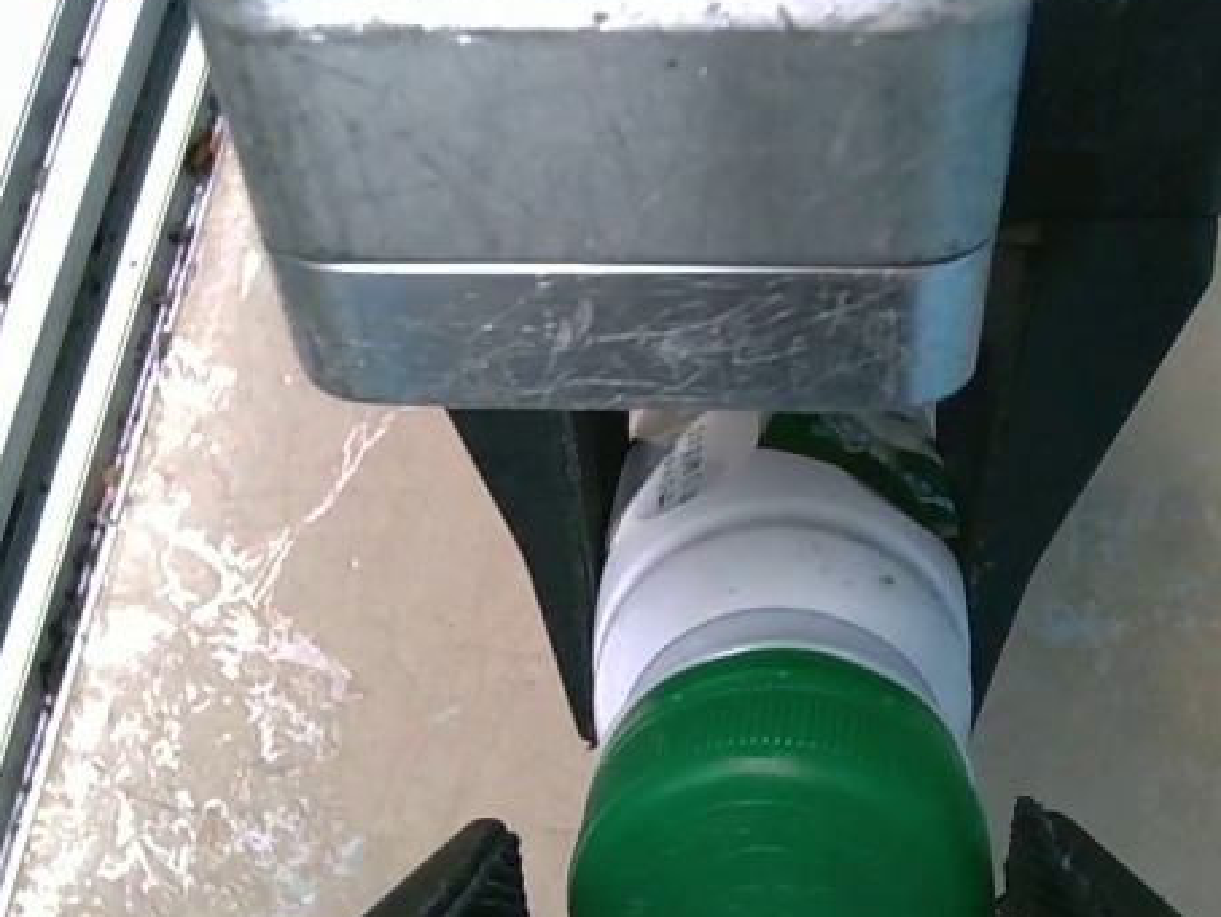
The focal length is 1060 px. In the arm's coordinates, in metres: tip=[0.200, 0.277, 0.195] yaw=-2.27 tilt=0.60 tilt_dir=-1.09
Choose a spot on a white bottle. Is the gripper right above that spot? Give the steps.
White bottle: at (783, 880)
Where the gripper would land: (767, 871)
Error right in the image ≈ 0.000 m
Error up in the image ≈ 0.000 m
Image right, in the arm's axes = (cos(yaw), sin(yaw)) = (cos(-2.27), sin(-2.27)) = (-0.644, -0.765)
Image up, in the arm's axes = (-sin(yaw), cos(yaw)) = (0.765, -0.644)
Move = error right × image right + error up × image up = 0.000 × (-0.644, -0.765) + 0.000 × (0.765, -0.644) = (0.000, 0.000) m
Goal = tip + move = (0.200, 0.277) + (0.000, 0.000) = (0.200, 0.277) m
Length of the move = √(0.000² + 0.000²) = 0.000 m
Lined up (within 0.02 m)? 0.000 < 0.02, so yes
